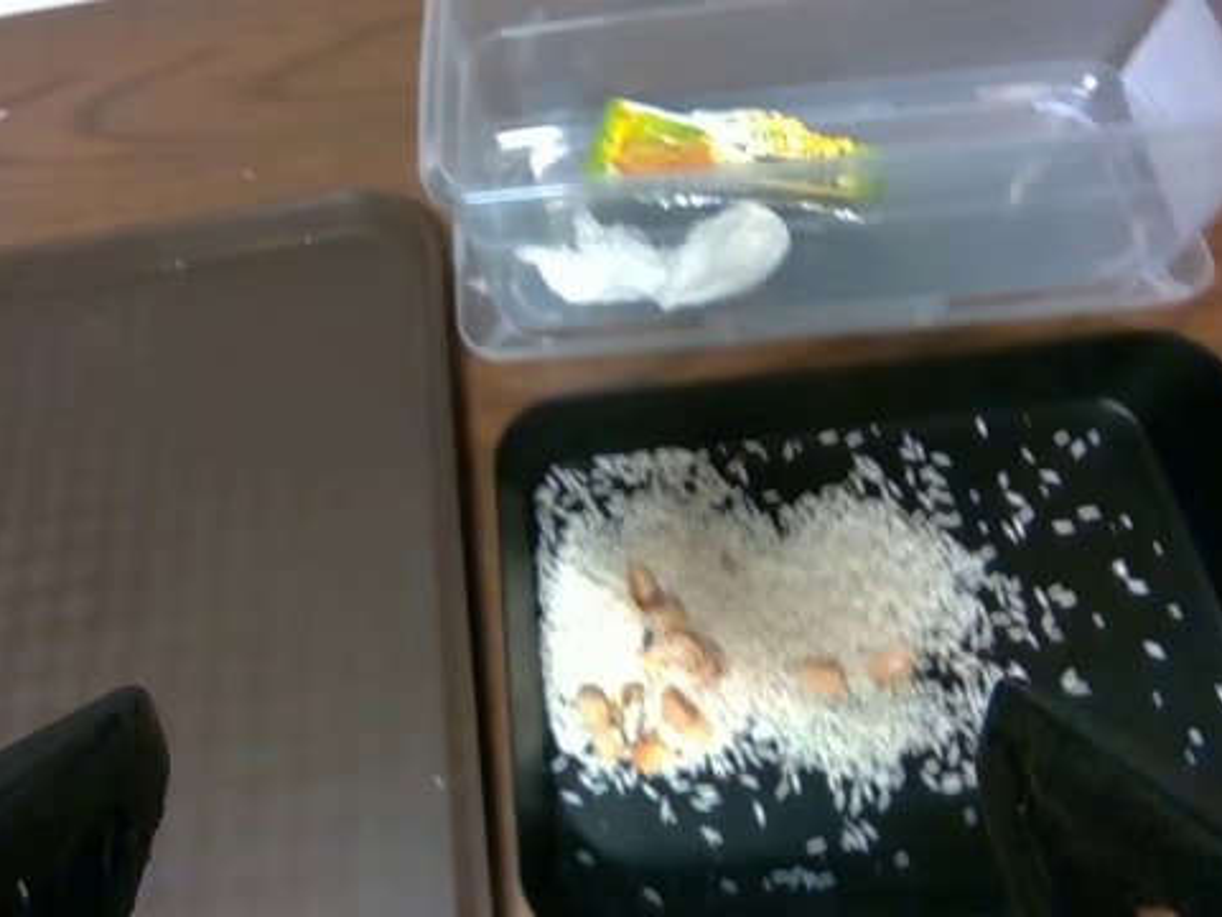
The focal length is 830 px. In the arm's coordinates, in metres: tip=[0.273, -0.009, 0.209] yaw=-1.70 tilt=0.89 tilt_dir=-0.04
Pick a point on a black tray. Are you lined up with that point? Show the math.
Black tray: pixel (1177, 469)
Where the gripper would land if it went straight down: (623, 827)
Offset right in the image ~ 0.219 m
Offset up in the image ~ 0.125 m
Image right, in the arm's axes = (cos(yaw), sin(yaw)) = (cos(-1.70), sin(-1.70)) = (-0.129, -0.992)
Image up, in the arm's axes = (-sin(yaw), cos(yaw)) = (0.992, -0.129)
Move = offset right * image right + offset up * image up = 0.219 * (-0.129, -0.992) + 0.125 * (0.992, -0.129) = (0.096, -0.233) m
New position = tip + move = (0.273, -0.009) + (0.096, -0.233) = (0.369, -0.242) m
Distance to move = sqrt(0.096**2 + (-0.233)**2) = 0.252 m
Lined up (within 0.02 m)? 0.252 >= 0.02, so no
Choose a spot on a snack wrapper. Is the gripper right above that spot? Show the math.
Snack wrapper: pixel (655, 141)
Where the gripper would land if it went straight down: (623, 827)
Offset right in the image ~ 0.026 m
Offset up in the image ~ 0.292 m
Image right, in the arm's axes = (cos(yaw), sin(yaw)) = (cos(-1.70), sin(-1.70)) = (-0.129, -0.992)
Image up, in the arm's axes = (-sin(yaw), cos(yaw)) = (0.992, -0.129)
Move = offset right * image right + offset up * image up = 0.026 * (-0.129, -0.992) + 0.292 * (0.992, -0.129) = (0.286, -0.063) m
New position = tip + move = (0.273, -0.009) + (0.286, -0.063) = (0.559, -0.072) m
Distance to move = sqrt(0.286**2 + (-0.063)**2) = 0.293 m
Lined up (within 0.02 m)? 0.293 >= 0.02, so no
